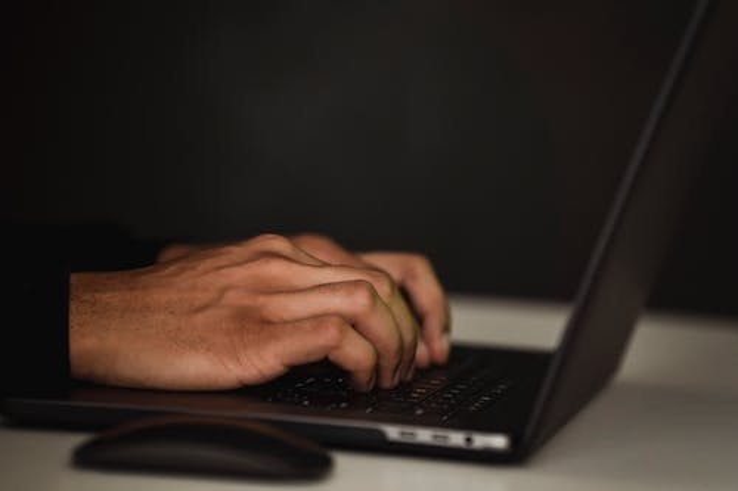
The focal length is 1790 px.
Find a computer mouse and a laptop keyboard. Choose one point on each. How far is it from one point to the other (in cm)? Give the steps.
Computer mouse: pixel (204, 448), depth ≈ 71.5 cm
Laptop keyboard: pixel (402, 398), depth ≈ 84.2 cm
Difference in the image plane ≈ 8.2 cm
Depth difference = 84.2 - 71.5 = 12.7 cm
Total distance = √(difference in the image plane² + depth difference²) = √(8.2² + 12.7²) = 15.1 cm
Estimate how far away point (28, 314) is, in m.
0.837
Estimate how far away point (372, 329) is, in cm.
83.6
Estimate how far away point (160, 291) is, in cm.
87.5
